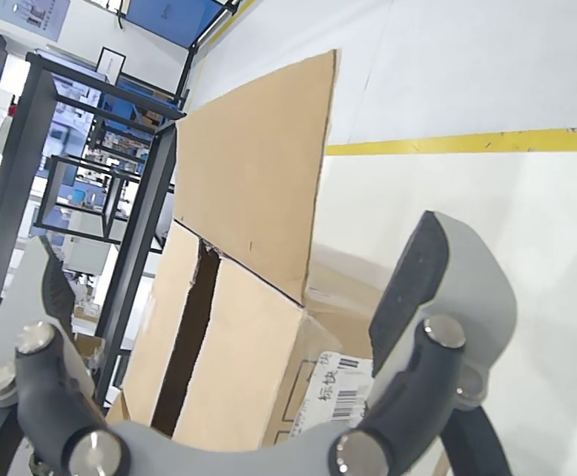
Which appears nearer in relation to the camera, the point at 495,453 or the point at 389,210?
the point at 495,453

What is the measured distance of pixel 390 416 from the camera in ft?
0.224

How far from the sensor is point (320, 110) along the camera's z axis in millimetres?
168

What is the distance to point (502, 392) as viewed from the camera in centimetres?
24.9

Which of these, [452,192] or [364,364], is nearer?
[364,364]

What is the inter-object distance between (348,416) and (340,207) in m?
0.264

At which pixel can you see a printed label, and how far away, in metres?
(337,381), 0.189 metres

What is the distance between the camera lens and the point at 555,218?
23.5cm

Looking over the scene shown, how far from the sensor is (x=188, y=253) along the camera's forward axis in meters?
0.352

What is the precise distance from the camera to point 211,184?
297 mm

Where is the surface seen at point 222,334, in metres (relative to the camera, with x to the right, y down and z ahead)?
(-0.046, 0.068, 0.250)

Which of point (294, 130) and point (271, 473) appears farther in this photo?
point (294, 130)

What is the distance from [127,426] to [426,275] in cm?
7.0

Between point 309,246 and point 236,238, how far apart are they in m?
0.088

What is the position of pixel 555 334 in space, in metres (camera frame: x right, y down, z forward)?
(0.156, 0.057, 0.228)

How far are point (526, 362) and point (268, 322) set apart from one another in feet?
0.541

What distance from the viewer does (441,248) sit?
90 millimetres

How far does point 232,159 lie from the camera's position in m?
0.257
